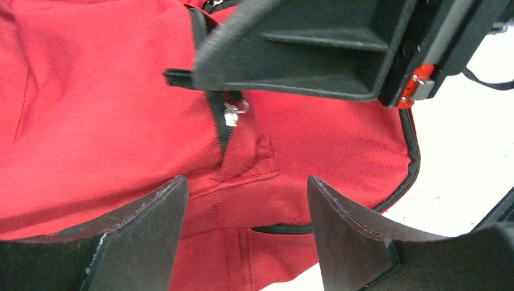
gripper lateral delta to the bag at pixel x=108, y=131	3.8 inches to the left
